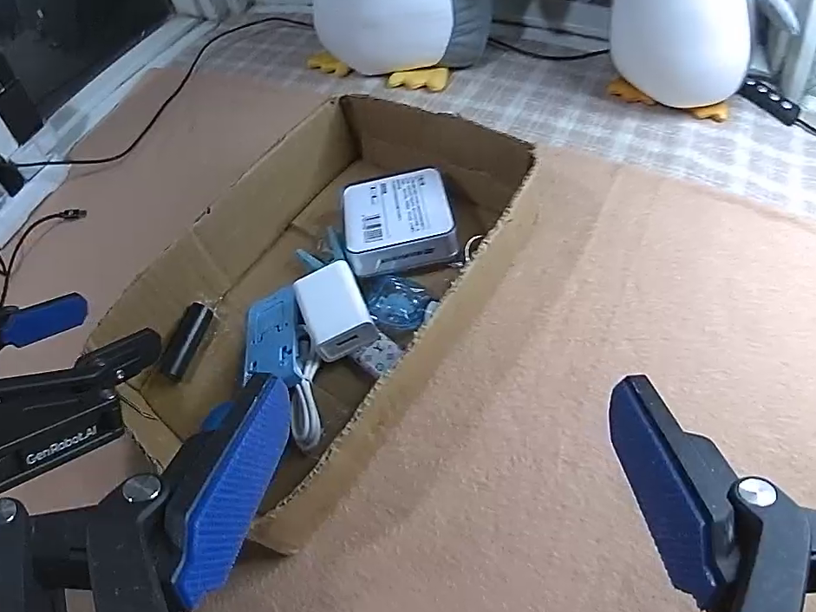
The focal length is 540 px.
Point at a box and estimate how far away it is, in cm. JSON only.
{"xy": [235, 254], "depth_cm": 34.4}
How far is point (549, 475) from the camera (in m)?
0.249
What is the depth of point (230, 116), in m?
0.497
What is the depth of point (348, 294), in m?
0.291
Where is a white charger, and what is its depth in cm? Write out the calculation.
Pixel: (331, 305)
Opposite edges: (315, 271), (351, 352)
Size in the image = sqrt((351 - 315)^2 + (352 - 271)^2) = 89 px
Real size: about 5.1 cm
Depth = focal length * real size / size in the image = 540 * 5.1 / 89 = 30.9 cm
